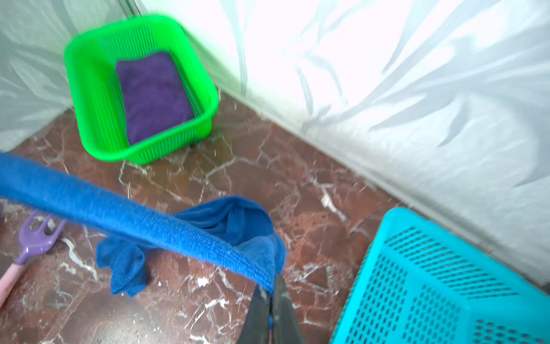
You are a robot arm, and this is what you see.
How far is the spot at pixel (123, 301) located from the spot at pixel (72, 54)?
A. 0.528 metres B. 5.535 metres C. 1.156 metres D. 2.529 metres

A

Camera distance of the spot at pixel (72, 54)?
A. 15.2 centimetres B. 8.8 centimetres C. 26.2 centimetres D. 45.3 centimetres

D

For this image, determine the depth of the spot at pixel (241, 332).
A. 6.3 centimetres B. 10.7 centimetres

A

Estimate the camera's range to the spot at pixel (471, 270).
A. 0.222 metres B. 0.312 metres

B

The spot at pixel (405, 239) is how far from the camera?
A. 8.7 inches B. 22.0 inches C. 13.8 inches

C

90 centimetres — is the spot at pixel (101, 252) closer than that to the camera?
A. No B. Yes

B

